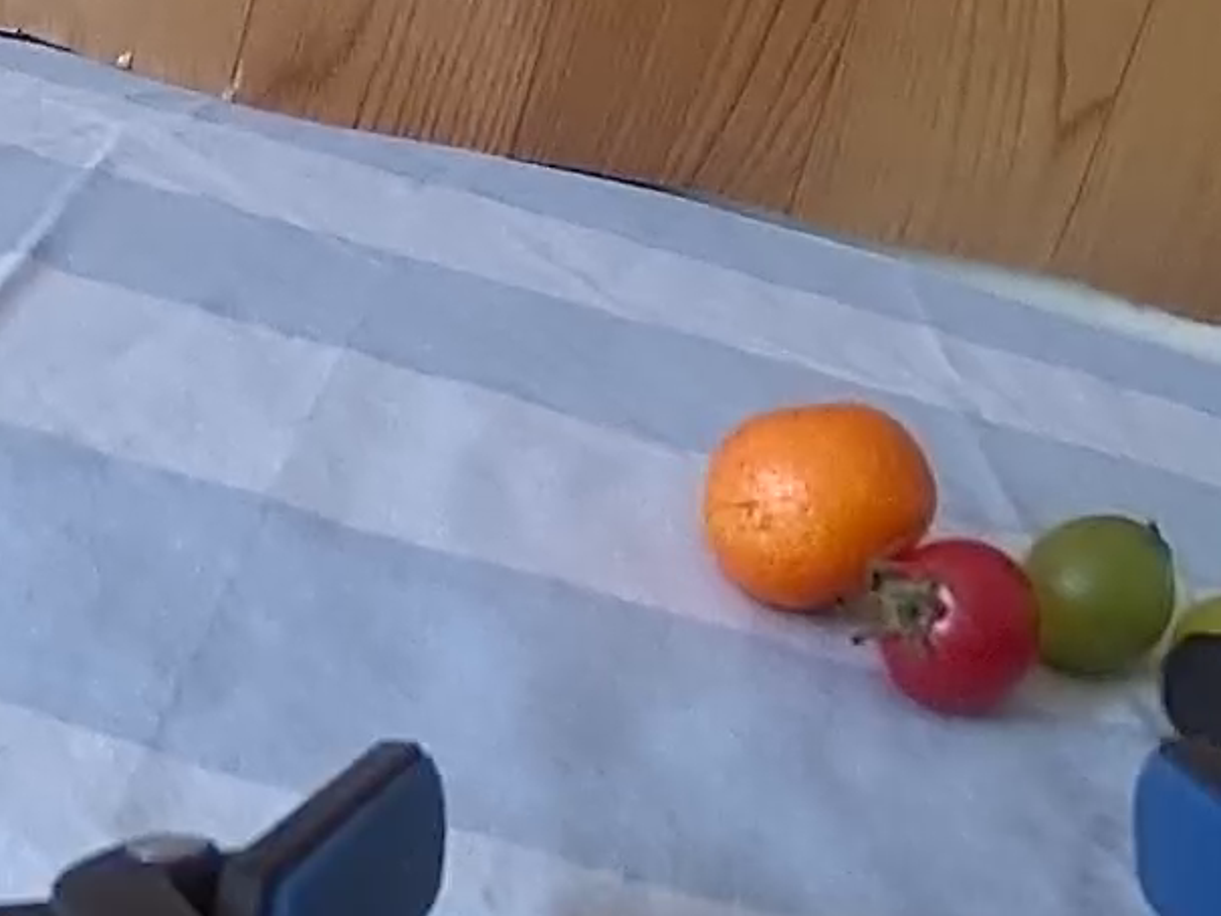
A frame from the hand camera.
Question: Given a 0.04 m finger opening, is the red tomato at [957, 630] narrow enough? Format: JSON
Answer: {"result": true}

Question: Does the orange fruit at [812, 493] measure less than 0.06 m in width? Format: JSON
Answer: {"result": true}

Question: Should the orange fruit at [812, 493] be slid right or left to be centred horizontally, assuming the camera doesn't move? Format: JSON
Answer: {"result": "left"}

